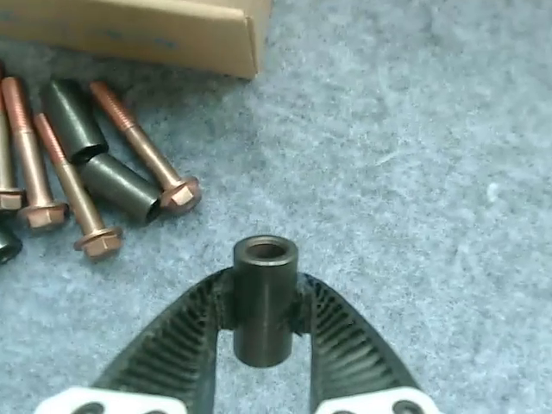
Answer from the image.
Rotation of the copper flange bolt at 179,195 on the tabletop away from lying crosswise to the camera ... 56°
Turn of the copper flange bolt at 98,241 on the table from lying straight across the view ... 55°
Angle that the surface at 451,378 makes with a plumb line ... 90°
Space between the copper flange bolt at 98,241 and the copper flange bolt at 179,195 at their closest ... 0.9 in
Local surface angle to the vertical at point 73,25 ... 0°
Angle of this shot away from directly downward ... 3°
